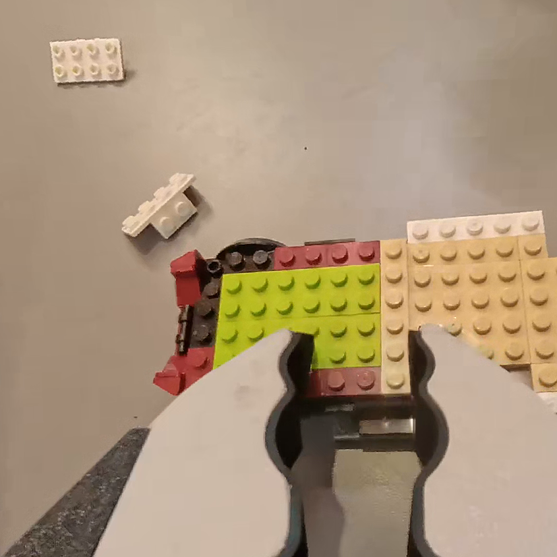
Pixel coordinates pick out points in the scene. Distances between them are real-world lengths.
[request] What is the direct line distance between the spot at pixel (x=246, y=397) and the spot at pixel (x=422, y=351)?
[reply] ~1.6 inches
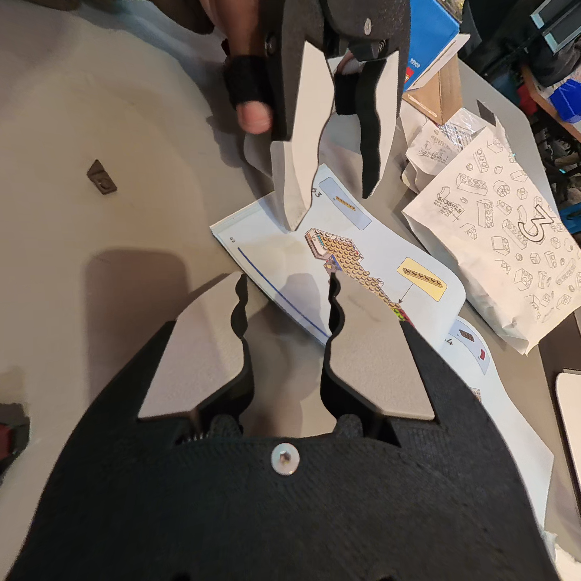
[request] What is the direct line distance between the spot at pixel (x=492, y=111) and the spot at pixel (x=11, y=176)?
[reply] ~25.6 inches
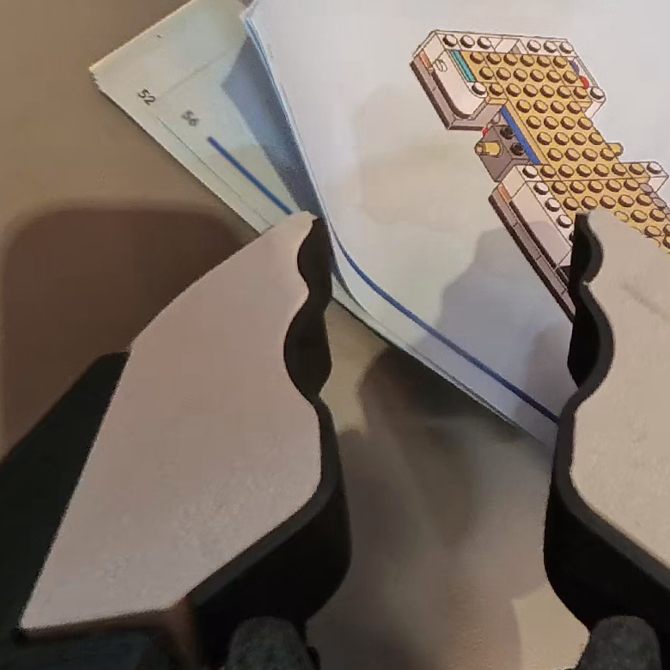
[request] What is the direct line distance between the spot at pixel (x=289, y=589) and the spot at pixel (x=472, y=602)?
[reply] ~3.6 inches
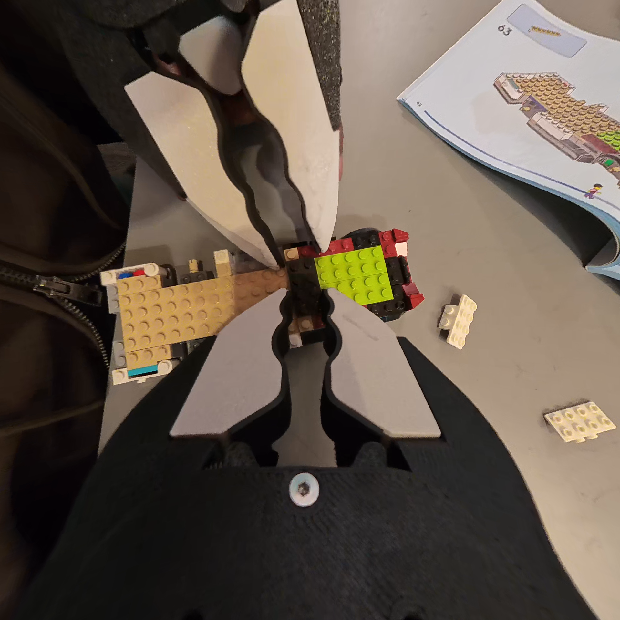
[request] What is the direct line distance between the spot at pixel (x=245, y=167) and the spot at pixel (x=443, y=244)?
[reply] ~5.7 inches
